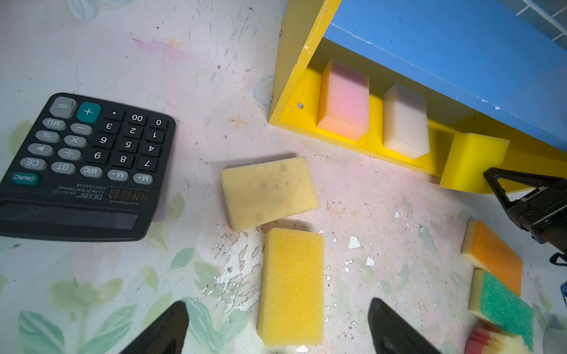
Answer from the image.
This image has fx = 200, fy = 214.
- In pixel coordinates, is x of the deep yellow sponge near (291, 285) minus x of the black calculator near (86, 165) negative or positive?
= positive
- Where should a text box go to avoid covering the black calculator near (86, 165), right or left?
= right
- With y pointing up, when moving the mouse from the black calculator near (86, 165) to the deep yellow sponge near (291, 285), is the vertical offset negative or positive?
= negative
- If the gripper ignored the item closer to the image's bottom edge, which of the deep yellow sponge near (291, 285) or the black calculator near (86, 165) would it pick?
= the black calculator
